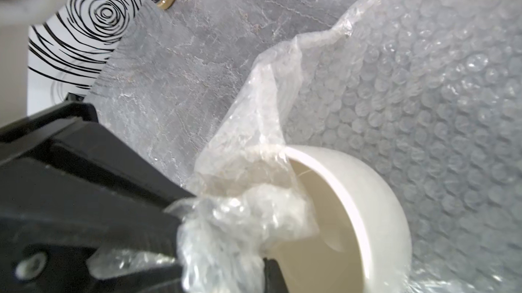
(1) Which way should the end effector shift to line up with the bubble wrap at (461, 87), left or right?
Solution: right
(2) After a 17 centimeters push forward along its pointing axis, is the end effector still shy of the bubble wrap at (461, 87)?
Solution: No.
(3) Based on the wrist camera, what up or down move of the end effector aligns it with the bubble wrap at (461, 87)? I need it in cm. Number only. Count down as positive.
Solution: -4.5
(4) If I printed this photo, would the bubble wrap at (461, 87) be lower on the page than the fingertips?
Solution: No.
